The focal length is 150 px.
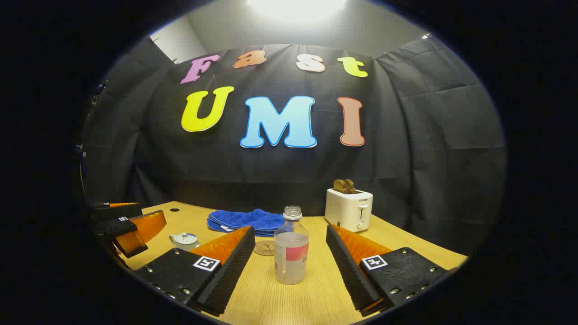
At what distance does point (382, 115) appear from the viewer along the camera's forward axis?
54.2cm

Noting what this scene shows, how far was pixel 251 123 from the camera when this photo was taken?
0.551 metres

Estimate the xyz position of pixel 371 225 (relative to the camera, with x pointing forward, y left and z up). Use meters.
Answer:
(0.394, -0.278, -0.230)

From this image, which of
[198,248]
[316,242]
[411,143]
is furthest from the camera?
[411,143]

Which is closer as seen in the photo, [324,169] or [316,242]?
[316,242]

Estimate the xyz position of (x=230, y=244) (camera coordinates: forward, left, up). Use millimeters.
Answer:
(96, 49, -74)

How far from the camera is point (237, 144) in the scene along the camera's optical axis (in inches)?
21.67

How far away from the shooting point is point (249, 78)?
0.580 metres

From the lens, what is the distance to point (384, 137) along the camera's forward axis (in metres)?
0.533

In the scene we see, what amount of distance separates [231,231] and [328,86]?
0.775 meters

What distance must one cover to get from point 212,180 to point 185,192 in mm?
199

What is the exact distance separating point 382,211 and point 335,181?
299 mm

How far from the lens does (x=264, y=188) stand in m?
0.550

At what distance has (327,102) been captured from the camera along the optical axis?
0.561 m

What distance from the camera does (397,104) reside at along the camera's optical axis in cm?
53.2

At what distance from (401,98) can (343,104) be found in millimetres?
358

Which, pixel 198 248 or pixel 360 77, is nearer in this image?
pixel 198 248

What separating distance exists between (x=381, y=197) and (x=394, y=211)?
0.111 metres

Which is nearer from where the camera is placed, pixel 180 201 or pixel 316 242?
pixel 316 242

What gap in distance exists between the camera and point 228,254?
3.16 inches

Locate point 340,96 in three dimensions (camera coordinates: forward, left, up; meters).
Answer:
(0.564, -0.237, 0.368)

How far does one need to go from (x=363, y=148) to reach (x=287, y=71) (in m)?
0.566

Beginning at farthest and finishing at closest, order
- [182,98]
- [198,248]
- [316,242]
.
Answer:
[182,98], [316,242], [198,248]
